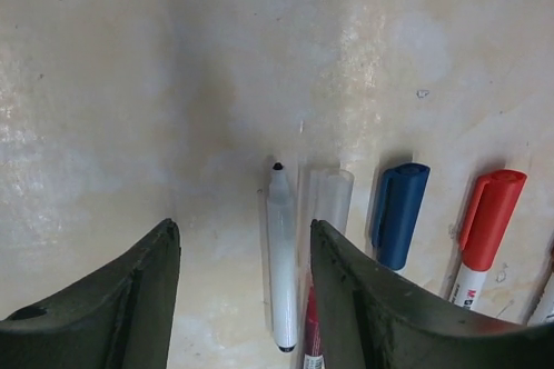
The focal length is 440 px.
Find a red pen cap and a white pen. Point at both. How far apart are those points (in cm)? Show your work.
Red pen cap: pixel (496, 192), depth ≈ 15.5 cm
White pen: pixel (280, 206), depth ≈ 15.5 cm
Gap across the image ≈ 7.8 cm
Depth gap = 15.5 − 15.5 = 0.0 cm
Straight-line distance = √(gap across the image² + depth gap²) = √(7.8² + 0.0²) = 7.8 cm
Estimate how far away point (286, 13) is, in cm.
12.6
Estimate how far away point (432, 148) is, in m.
0.15
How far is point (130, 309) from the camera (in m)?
0.09
